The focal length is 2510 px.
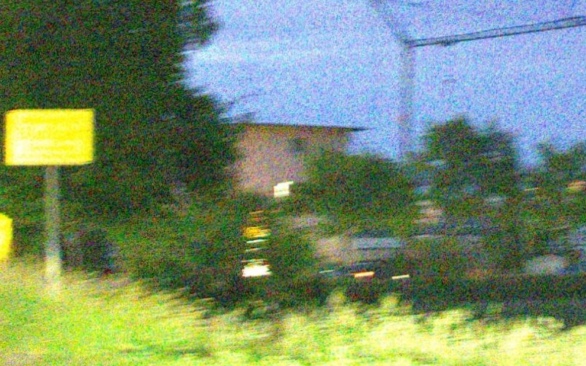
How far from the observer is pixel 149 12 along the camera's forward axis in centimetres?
4235

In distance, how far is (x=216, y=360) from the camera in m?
22.9

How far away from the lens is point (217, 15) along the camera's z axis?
46.0m

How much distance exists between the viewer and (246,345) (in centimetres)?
2564

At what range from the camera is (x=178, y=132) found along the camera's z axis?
45143mm

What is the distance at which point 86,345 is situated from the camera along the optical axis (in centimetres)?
2589

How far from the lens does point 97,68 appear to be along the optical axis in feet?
149
